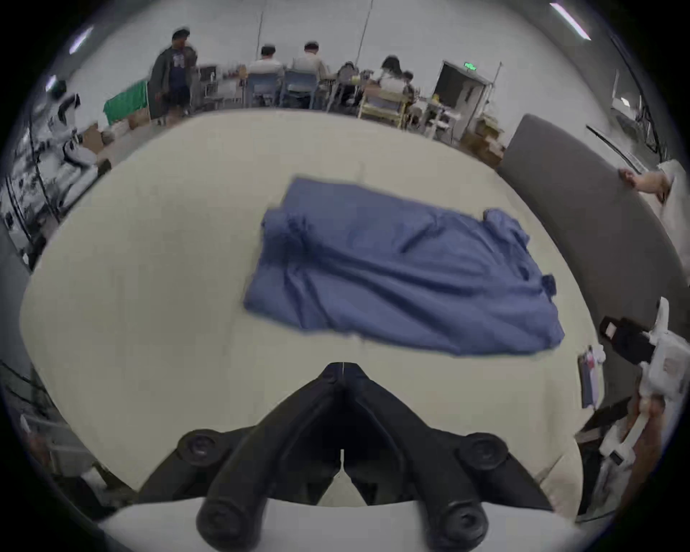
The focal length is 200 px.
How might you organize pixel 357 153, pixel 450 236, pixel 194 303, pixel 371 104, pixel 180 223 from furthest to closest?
pixel 371 104 > pixel 357 153 > pixel 450 236 > pixel 180 223 > pixel 194 303

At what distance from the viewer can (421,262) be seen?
28.9 cm

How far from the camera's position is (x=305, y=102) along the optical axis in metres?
2.458

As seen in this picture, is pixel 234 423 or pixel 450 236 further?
pixel 450 236

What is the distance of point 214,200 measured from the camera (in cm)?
28.2

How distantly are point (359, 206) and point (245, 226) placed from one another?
0.614 feet

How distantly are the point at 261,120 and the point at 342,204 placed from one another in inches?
23.09

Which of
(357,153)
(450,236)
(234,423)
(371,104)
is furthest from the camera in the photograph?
(371,104)

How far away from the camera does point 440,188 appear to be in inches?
18.36

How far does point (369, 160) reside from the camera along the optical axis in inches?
18.28

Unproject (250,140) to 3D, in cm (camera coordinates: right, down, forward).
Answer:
(-25.6, -37.1, 43.6)

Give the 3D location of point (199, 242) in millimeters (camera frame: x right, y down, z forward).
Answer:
(-200, -48, 232)

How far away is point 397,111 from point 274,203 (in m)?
2.722

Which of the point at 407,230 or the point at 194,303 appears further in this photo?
the point at 407,230

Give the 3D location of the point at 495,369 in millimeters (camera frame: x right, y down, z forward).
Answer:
(209, 129, 216)

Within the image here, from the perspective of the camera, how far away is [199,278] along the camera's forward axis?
0.206 meters

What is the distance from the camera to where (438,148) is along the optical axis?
0.755 metres

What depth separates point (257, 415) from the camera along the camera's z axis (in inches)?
5.98

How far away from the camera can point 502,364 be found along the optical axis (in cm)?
22.2

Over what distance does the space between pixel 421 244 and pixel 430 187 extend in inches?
9.35

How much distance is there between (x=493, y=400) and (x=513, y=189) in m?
1.251

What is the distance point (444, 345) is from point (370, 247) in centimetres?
16.5

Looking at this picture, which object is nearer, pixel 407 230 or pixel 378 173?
pixel 407 230
